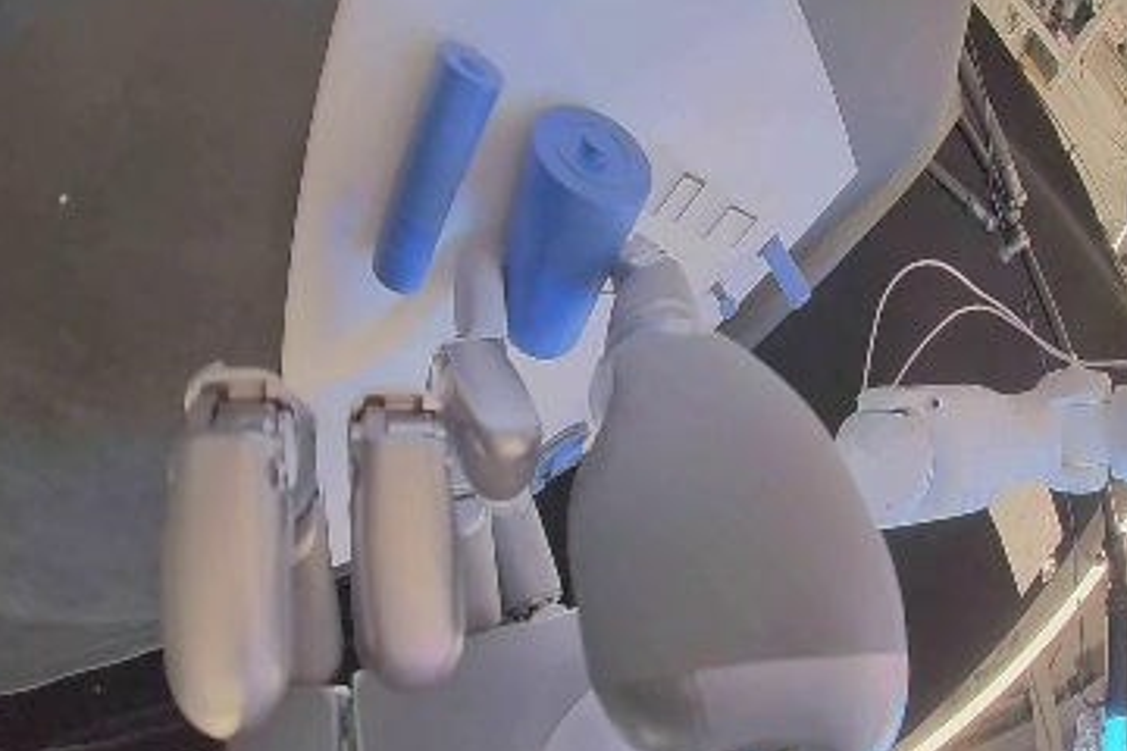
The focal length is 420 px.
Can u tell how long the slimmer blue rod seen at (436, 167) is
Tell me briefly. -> 0.050 metres end to end.
